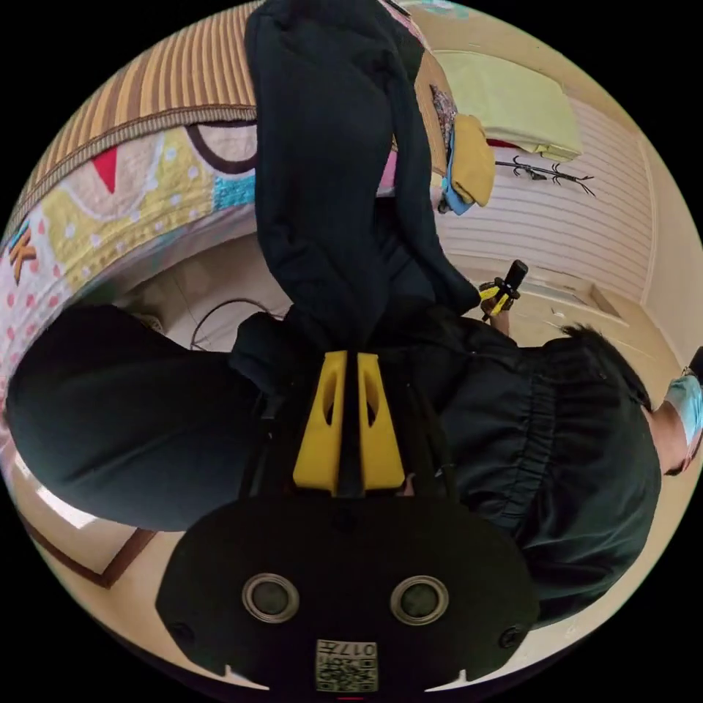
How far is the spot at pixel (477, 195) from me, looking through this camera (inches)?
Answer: 24.2
